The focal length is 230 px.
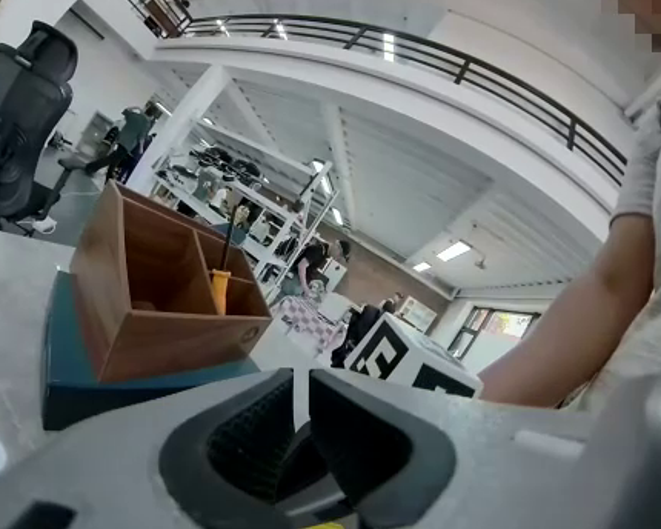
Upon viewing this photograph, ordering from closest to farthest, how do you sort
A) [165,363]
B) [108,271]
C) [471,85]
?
[108,271] → [165,363] → [471,85]

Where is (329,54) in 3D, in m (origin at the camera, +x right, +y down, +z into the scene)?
(0.053, -2.125, 1.853)

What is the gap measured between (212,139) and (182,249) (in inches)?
130.83

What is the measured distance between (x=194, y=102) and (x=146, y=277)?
3213 mm

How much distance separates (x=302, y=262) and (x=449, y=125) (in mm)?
2102

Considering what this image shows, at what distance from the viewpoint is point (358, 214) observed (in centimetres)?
515.3

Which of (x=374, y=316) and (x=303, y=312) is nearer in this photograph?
(x=303, y=312)

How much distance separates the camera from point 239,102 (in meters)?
3.270

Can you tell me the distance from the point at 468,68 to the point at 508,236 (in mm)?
2165

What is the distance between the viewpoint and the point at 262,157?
2.291m

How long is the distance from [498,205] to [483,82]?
1.423m

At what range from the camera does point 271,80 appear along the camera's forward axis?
2.179 m

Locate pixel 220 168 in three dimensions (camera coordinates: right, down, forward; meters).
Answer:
(-1.104, -0.986, 2.075)

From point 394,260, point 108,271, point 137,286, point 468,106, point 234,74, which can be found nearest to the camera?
point 108,271

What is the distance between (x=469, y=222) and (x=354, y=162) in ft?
6.529

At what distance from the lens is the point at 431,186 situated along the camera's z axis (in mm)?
3022

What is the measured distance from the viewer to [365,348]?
0.178 metres

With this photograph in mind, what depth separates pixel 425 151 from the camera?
249.1 centimetres

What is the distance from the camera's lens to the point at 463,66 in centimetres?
192.9

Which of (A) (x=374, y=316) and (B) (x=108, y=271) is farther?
(A) (x=374, y=316)

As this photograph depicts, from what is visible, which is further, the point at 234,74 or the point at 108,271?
the point at 234,74

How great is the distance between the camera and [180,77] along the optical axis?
10.180 ft

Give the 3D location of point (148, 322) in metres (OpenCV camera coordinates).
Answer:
(-0.122, 0.041, 0.127)
